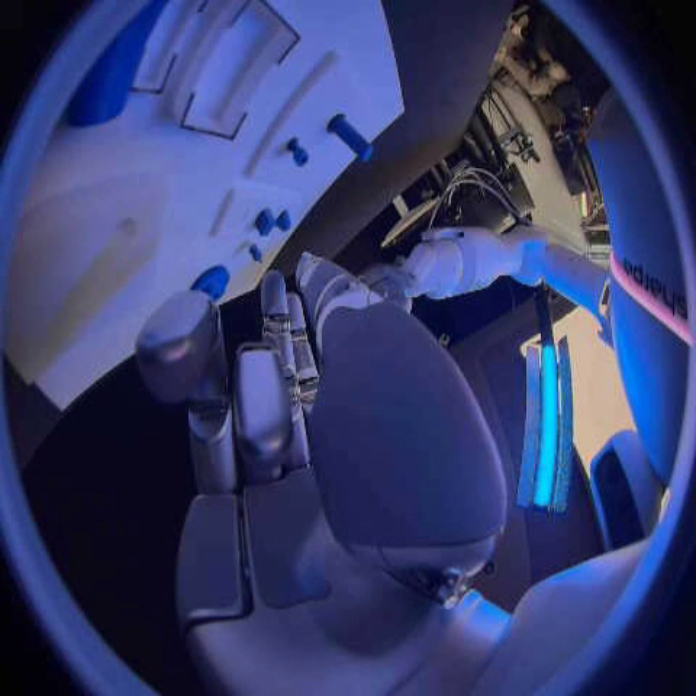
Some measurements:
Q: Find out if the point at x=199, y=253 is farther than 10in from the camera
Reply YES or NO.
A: NO
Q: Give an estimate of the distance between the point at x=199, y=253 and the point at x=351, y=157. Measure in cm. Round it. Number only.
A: 22
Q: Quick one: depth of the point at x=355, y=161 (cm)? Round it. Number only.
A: 25
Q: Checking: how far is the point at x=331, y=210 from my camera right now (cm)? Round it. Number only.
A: 36
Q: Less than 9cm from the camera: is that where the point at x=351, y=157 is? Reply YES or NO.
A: NO
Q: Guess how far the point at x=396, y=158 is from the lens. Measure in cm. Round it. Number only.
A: 32
